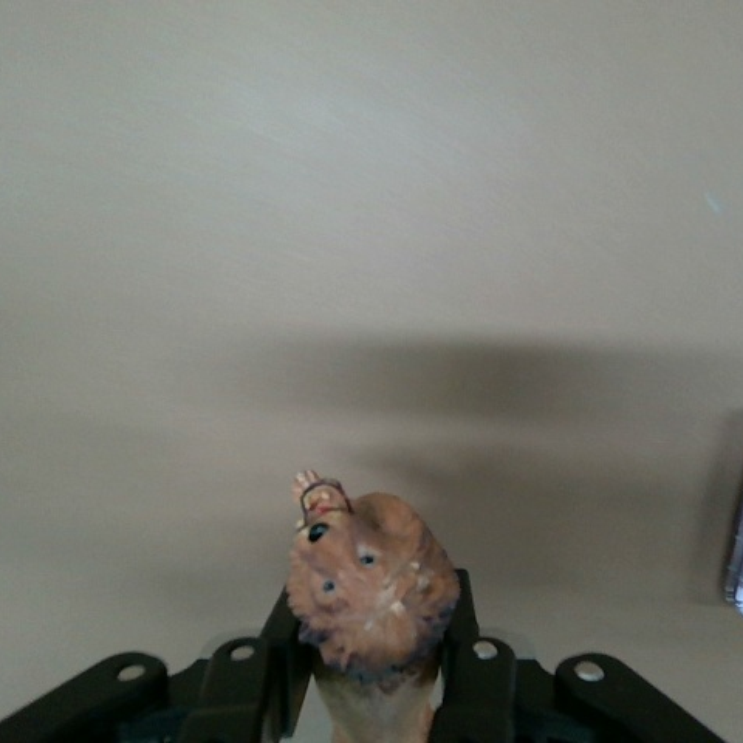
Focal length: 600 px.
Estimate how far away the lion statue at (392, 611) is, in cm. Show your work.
Actual span: about 3.3 cm
Opposite edges: (288, 604), (450, 616)
Apparent span = sqrt((450 - 288)^2 + (616 - 604)^2) = 162 px
Depth = focal length * actual span / apparent span = 600 * 3.3 / 162 = 12.2 cm
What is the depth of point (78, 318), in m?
0.25
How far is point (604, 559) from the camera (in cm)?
26.6
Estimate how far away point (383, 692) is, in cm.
12.2
